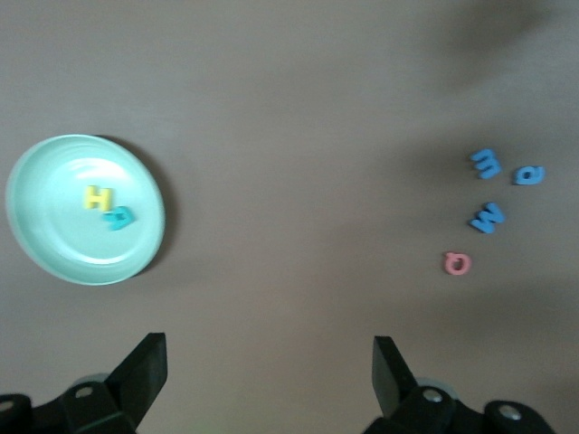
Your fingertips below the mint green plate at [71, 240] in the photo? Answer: Yes.
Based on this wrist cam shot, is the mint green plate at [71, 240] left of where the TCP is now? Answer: Yes.
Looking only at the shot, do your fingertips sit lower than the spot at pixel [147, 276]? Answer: Yes.
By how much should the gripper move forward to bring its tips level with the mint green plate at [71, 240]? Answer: 31.6 centimeters.
